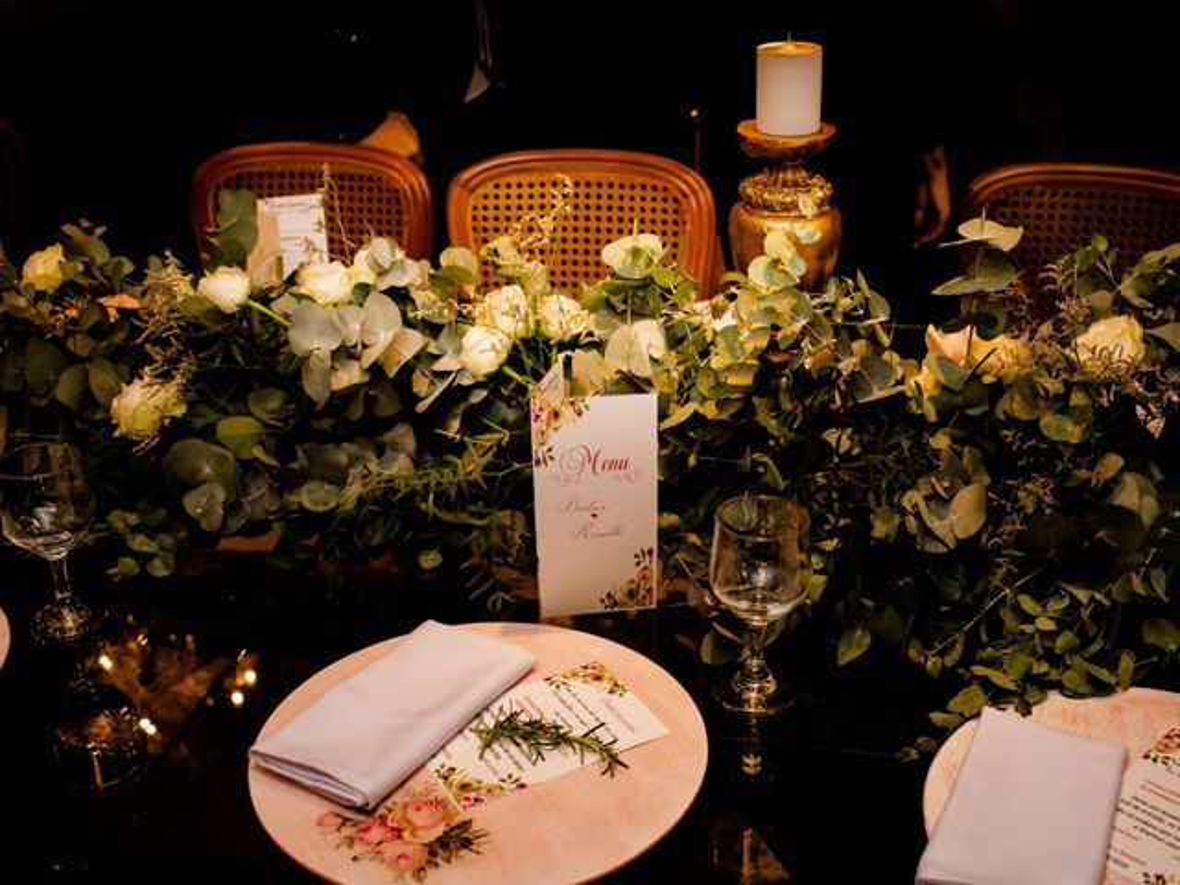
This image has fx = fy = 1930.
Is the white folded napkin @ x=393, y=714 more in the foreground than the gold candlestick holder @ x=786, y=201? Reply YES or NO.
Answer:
YES
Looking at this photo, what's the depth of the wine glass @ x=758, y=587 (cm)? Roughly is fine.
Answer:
Looks like 134 centimeters.
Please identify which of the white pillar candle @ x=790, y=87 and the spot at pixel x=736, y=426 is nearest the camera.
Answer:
Should be the spot at pixel x=736, y=426.
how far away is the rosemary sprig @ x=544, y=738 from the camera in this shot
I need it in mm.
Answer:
It's about 1339 millimeters away.
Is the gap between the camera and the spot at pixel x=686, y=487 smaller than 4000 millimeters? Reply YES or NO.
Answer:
YES
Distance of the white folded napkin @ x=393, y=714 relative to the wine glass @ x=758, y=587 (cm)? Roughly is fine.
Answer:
Somewhere around 27 centimeters.
